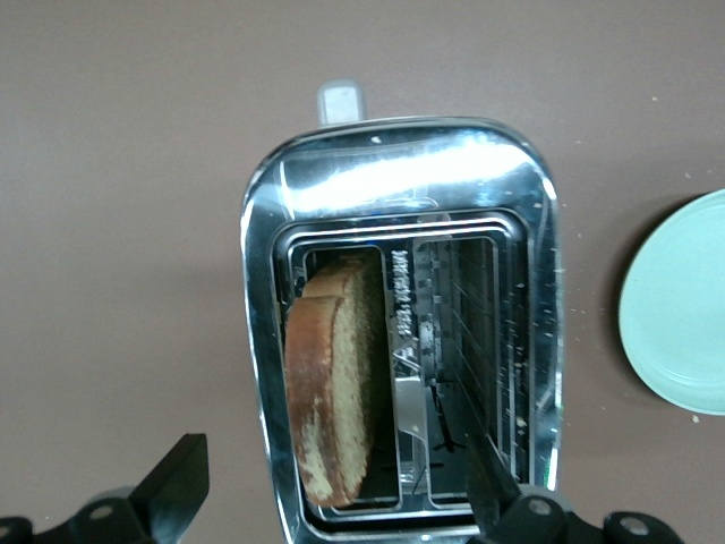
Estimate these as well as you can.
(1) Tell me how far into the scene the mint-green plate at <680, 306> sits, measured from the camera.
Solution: 0.381m
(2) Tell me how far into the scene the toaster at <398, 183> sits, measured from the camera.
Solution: 0.193m
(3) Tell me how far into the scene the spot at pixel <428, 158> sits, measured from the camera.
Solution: 0.191m
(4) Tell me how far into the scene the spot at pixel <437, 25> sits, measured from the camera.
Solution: 0.350m
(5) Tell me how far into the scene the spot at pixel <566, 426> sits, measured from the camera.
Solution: 0.413m
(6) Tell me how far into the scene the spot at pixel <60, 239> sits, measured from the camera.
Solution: 0.391m
